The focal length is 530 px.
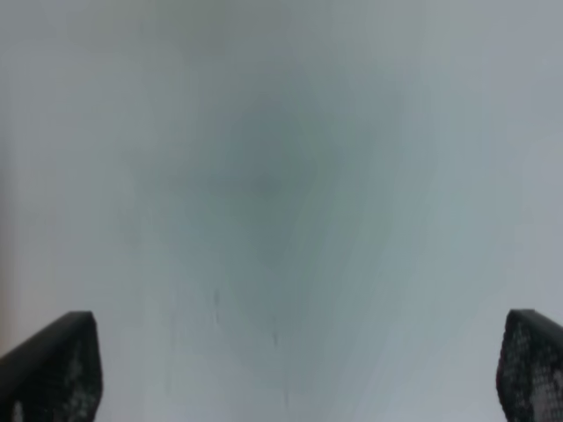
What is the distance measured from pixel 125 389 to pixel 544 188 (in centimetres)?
31.2

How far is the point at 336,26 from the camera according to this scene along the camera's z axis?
36.2cm

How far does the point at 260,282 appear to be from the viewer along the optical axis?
0.360 m

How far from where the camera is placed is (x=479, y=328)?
1.200ft

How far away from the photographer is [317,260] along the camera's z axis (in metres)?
0.361

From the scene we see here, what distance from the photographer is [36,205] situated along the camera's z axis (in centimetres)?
35.5

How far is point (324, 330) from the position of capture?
362mm

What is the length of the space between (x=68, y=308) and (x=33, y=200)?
0.074 m

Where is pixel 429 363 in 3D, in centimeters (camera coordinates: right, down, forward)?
(9.9, 10.3, 36.5)

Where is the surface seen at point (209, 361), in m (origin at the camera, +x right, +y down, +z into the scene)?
(-0.049, 0.100, 0.360)

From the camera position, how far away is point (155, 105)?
35.7 cm

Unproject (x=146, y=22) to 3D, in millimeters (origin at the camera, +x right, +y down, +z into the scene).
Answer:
(-91, -125, 358)

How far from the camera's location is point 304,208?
14.20 inches

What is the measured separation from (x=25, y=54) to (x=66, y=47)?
0.027 m

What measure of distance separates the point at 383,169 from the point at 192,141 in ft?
0.426

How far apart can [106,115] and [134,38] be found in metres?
0.054

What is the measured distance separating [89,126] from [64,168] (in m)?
0.032

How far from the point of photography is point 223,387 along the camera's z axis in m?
0.360
